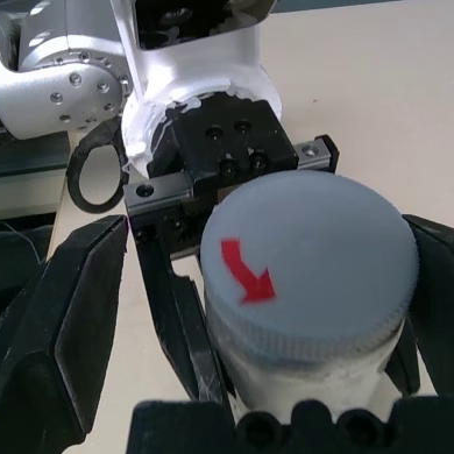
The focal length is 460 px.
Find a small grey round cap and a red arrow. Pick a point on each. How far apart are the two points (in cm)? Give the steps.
Small grey round cap: pixel (312, 263), depth ≈ 10.8 cm
Red arrow: pixel (260, 291), depth ≈ 10.4 cm
Difference across the image ≈ 1.4 cm
Depth difference = 10.8 − 10.4 = 0.4 cm
Straight-line distance = √(difference across the image² + depth difference²) = √(1.4² + 0.4²) = 1.5 cm
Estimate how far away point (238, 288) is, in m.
0.105
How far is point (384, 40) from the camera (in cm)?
57.7
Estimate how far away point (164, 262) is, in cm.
15.5
